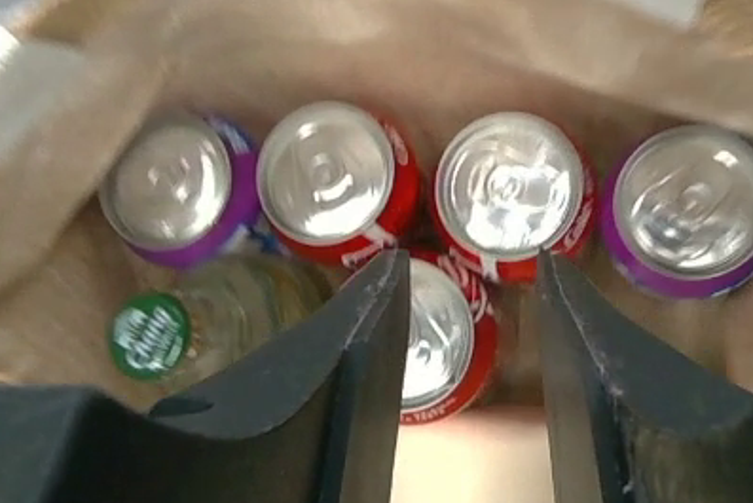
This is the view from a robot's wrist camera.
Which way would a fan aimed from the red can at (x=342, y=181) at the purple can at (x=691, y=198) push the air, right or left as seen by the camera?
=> Right
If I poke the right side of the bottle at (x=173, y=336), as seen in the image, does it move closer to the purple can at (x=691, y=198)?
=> No
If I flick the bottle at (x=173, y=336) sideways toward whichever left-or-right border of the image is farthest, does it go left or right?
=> Right
